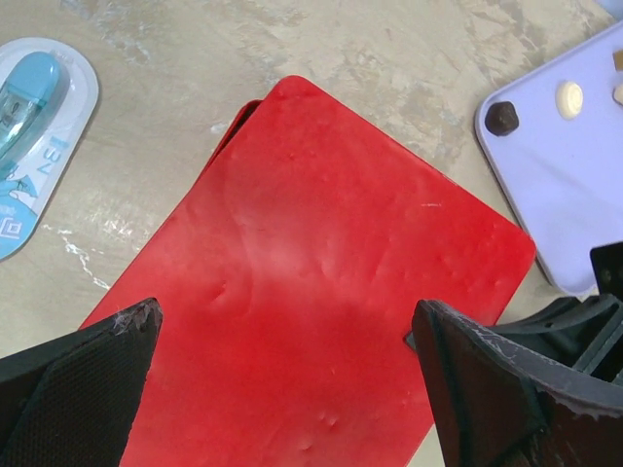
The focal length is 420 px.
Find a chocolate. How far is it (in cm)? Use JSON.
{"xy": [501, 116], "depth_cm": 39.4}
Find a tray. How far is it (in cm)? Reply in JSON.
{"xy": [599, 185], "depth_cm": 44.4}
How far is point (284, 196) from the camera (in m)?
0.24
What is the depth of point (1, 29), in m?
0.29
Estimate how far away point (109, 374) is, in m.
0.11
